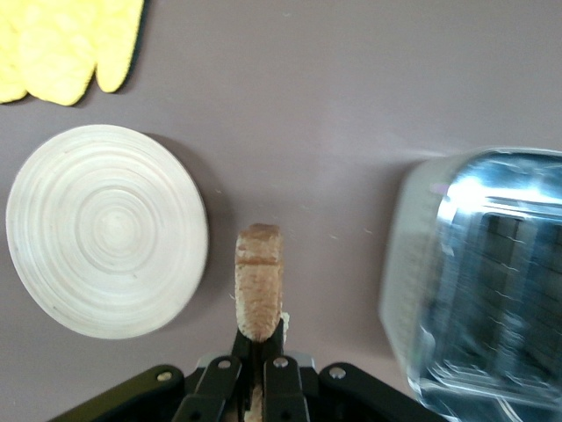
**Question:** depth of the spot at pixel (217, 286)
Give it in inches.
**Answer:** 19.9 inches

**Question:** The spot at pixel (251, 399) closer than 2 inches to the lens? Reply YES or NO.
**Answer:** NO

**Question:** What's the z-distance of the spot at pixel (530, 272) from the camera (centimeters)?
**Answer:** 28.5 centimeters

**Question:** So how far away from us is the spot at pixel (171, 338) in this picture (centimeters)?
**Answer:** 52.3 centimeters

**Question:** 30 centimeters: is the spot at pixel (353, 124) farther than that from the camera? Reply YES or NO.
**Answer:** YES

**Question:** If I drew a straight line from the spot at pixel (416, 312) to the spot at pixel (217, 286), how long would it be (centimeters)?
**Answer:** 29.8 centimeters

